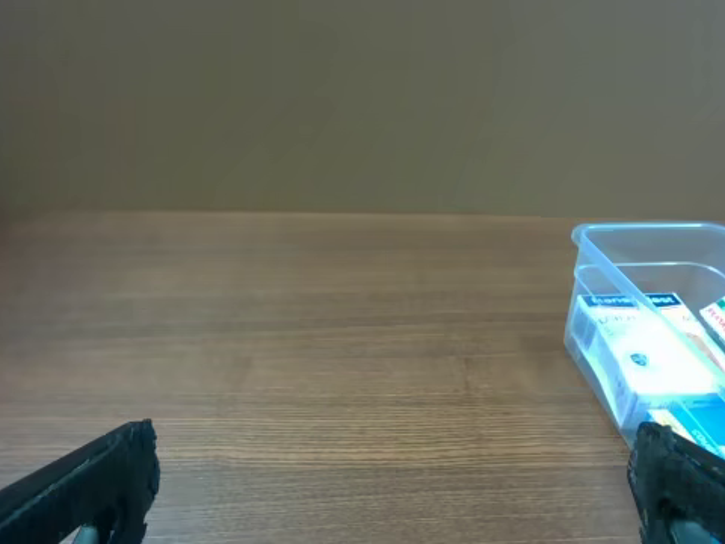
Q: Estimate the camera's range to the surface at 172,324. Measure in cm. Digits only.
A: 41.7
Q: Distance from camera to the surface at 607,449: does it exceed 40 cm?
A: no
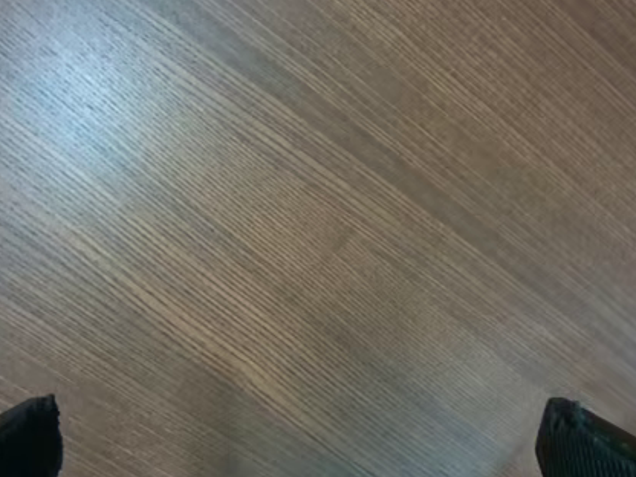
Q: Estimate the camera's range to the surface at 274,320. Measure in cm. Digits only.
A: 25.6
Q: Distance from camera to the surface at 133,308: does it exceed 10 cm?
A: yes
